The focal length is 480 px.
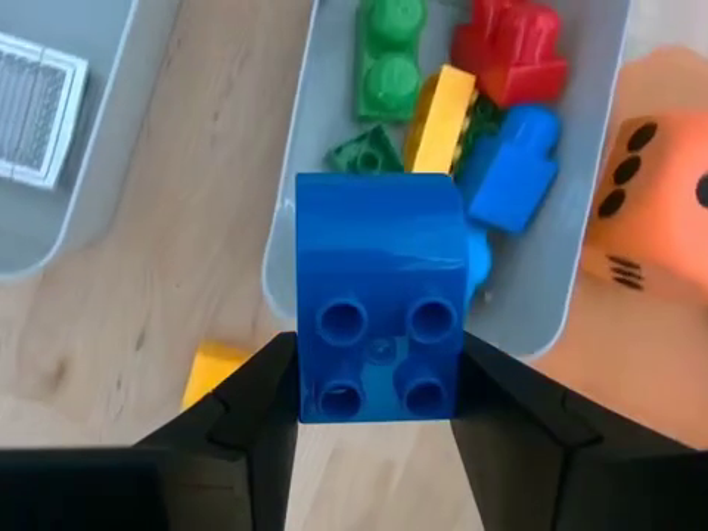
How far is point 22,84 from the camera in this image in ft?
0.713

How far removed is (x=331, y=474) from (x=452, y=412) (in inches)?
8.38

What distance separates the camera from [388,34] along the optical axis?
0.778 ft

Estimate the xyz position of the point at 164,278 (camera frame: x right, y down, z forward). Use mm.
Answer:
(-105, 7, 256)

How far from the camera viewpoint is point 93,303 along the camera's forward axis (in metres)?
0.248

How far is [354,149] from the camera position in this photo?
254 millimetres

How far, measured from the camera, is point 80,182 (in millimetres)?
173

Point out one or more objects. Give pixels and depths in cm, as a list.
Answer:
- orange die [686, 207]: 22.8 cm
- blue brick [376, 294]: 9.1 cm
- grey brick tray [568, 221]: 22.7 cm

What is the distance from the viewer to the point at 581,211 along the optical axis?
0.725 feet

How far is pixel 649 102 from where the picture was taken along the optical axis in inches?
10.11

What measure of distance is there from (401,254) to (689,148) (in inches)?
8.22

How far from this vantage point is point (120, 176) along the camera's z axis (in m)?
0.237

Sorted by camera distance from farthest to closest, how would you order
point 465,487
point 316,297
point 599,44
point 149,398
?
1. point 465,487
2. point 149,398
3. point 599,44
4. point 316,297

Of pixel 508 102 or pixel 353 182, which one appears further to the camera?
pixel 508 102

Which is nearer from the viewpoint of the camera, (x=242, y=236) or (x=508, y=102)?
(x=508, y=102)

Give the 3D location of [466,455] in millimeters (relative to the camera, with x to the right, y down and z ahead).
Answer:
(21, 36, 91)

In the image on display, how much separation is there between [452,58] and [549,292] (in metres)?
0.144

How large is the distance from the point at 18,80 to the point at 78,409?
0.561 ft
